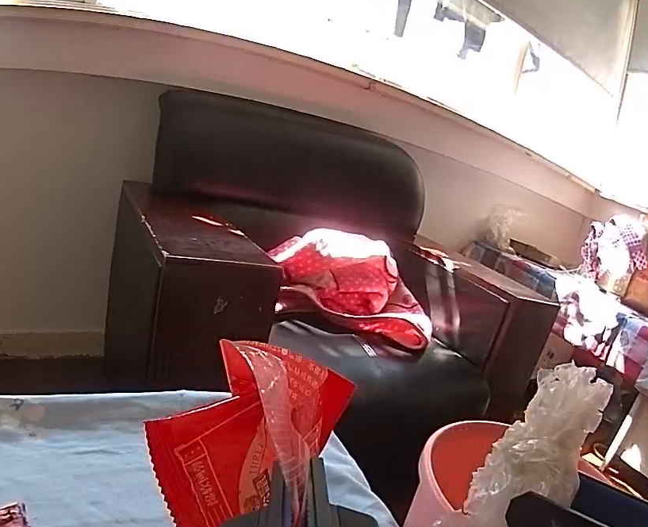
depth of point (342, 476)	37 cm
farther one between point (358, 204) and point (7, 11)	point (358, 204)
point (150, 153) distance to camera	124 cm
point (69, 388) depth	117 cm
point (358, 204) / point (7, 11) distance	107 cm
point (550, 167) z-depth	203 cm
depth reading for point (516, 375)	107 cm
